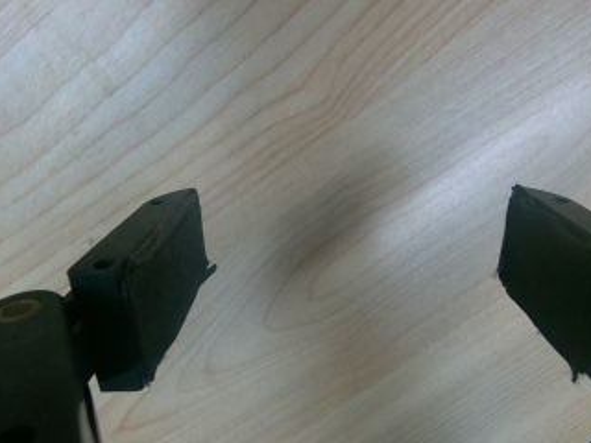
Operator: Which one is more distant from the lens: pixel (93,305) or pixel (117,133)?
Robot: pixel (117,133)
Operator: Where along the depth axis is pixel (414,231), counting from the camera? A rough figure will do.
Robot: 148 millimetres
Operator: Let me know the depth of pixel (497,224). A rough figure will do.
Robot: 146 millimetres
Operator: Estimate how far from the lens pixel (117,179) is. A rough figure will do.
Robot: 149 millimetres
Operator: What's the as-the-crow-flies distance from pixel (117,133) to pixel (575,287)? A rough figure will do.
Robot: 144 millimetres
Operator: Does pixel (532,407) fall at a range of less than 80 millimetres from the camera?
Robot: no
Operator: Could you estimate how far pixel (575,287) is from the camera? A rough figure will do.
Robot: 76 millimetres
